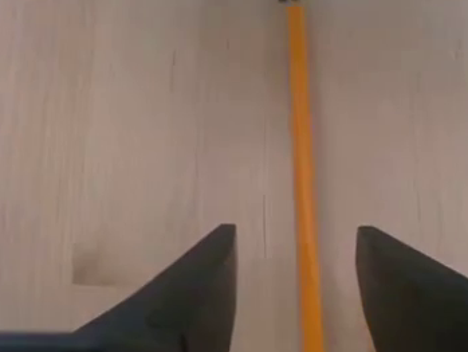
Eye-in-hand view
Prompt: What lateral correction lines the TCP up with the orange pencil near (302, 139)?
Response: Close to 1.2 cm to the right.

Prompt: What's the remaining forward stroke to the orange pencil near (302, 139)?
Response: 8.2 cm in the pointing direction.

